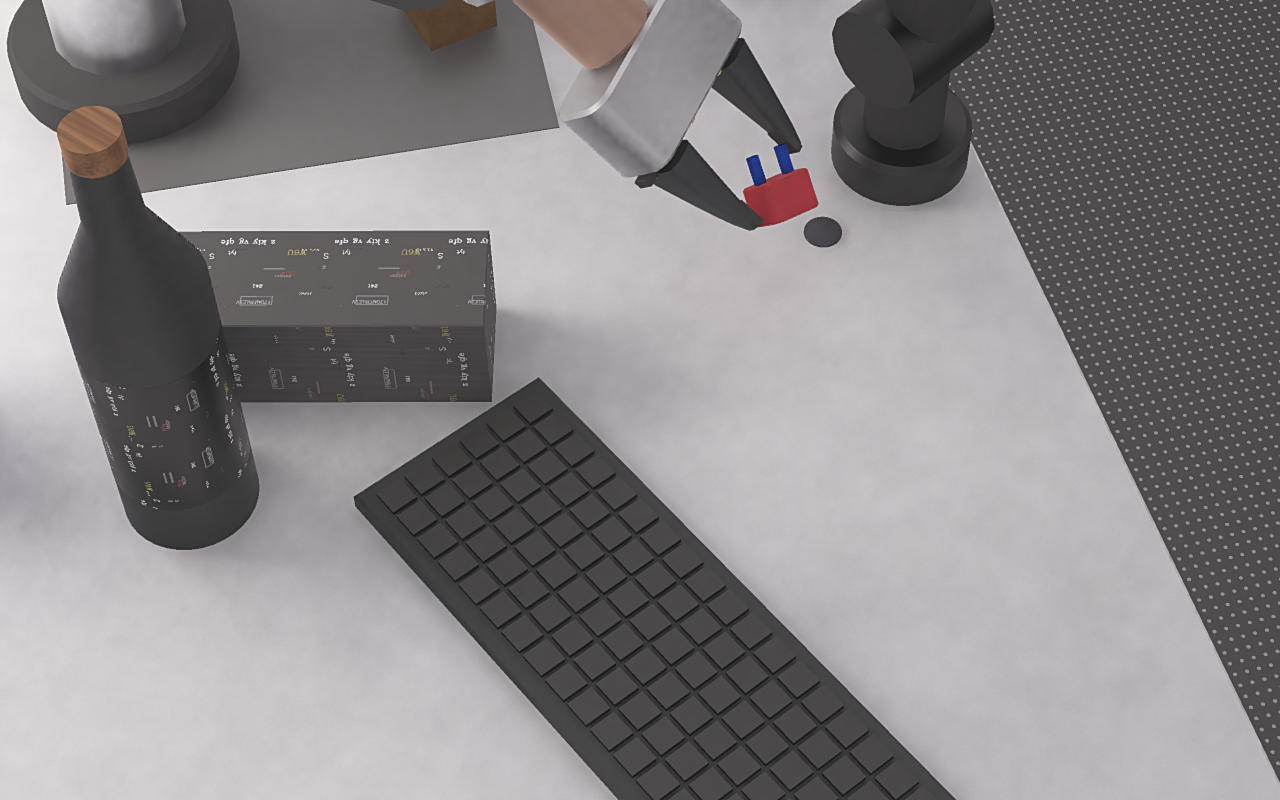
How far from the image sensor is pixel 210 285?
1.24 metres

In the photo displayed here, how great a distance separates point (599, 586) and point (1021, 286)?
331mm

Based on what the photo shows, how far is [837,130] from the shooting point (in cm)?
149.5

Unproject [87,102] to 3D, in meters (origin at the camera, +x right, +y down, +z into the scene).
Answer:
(-0.339, -0.183, 1.511)

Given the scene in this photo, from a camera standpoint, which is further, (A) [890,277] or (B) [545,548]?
(A) [890,277]

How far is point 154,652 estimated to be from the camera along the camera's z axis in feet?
4.34

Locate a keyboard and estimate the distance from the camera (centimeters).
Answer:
[626, 620], 131.4 centimeters

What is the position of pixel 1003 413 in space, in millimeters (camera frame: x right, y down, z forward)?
(208, 8, 1409)

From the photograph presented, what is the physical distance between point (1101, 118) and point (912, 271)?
1.33m

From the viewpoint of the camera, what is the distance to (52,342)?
144.7 cm

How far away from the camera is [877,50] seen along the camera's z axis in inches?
55.54

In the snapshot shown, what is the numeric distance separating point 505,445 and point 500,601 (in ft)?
0.34

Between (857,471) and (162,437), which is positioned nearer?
(162,437)

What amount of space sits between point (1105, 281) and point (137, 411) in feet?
5.07

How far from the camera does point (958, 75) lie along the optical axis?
9.115 ft

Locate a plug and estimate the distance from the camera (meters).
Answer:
(779, 190), 1.387 meters

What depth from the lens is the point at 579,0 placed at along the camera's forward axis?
1301mm

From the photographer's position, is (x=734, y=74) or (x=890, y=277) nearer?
(x=734, y=74)

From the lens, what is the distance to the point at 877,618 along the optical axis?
1.33 m
